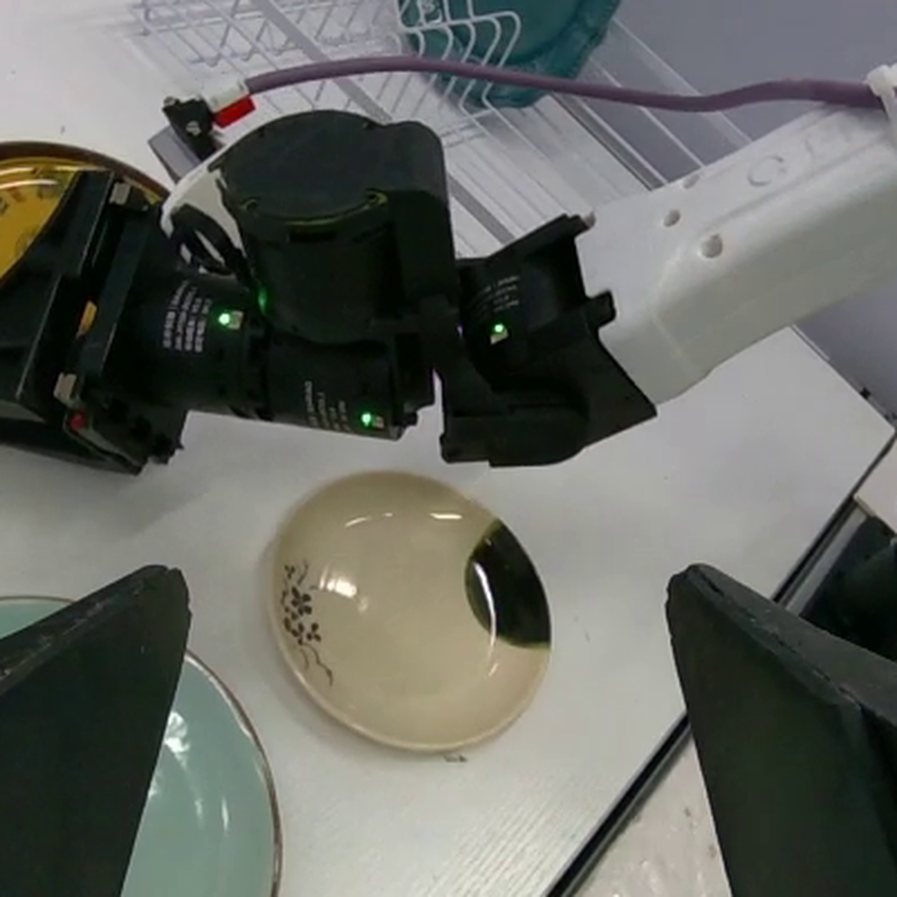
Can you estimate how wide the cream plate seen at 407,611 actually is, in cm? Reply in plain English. roughly 15.0 centimetres
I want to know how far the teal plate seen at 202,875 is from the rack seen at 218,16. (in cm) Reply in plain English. Roughly 60.2 centimetres.
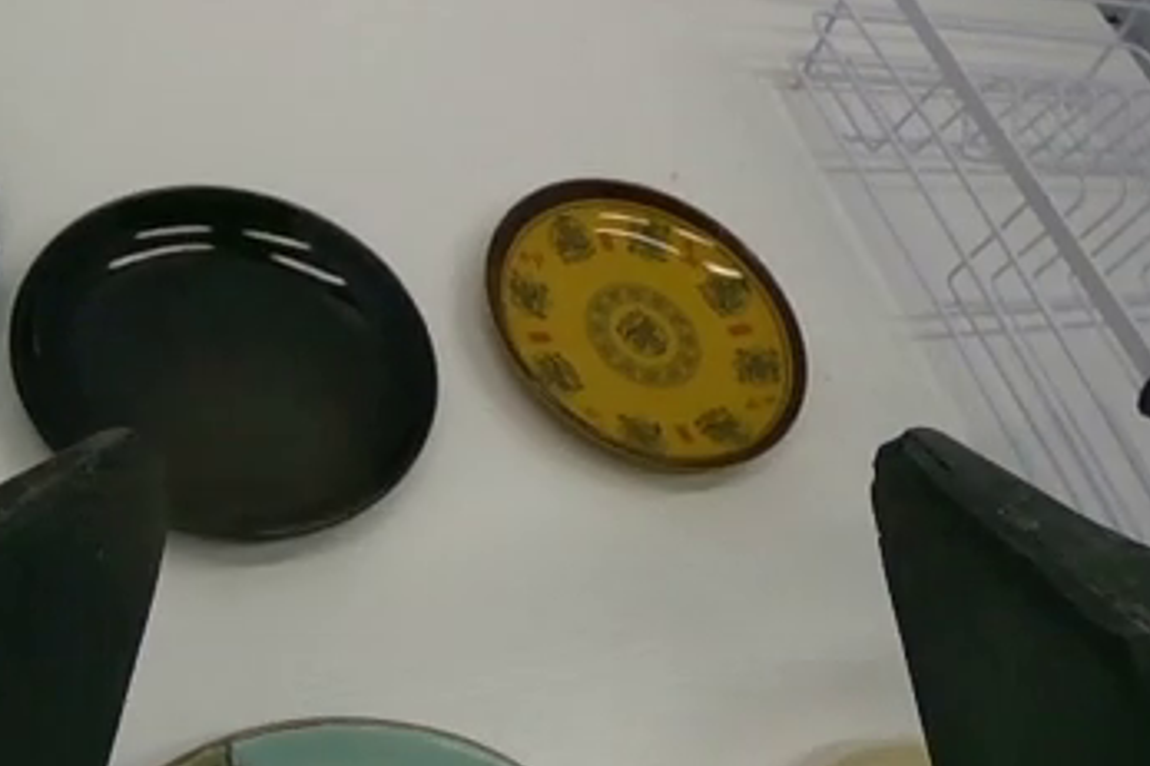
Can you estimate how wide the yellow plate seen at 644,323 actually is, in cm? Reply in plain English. roughly 14.7 centimetres
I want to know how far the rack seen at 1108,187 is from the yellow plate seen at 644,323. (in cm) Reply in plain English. Roughly 39.5 centimetres.
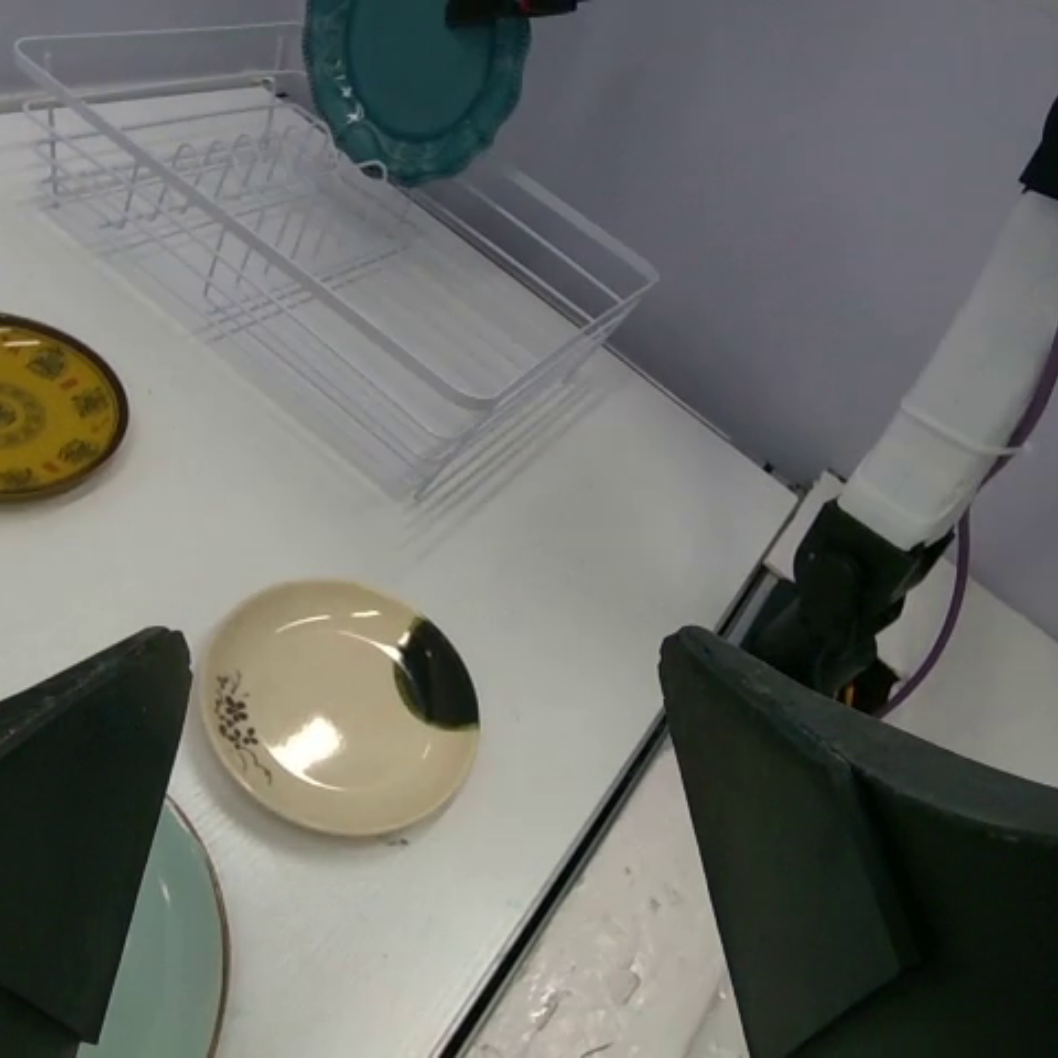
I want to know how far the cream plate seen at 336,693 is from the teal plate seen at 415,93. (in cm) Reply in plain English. Roughly 50.5 centimetres.
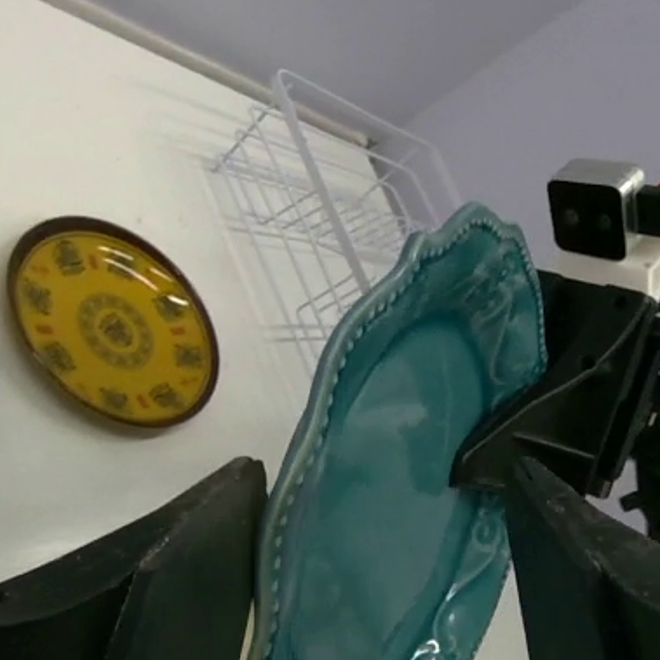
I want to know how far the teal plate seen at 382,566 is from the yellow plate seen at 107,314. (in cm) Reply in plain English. Roughly 29.7 centimetres.
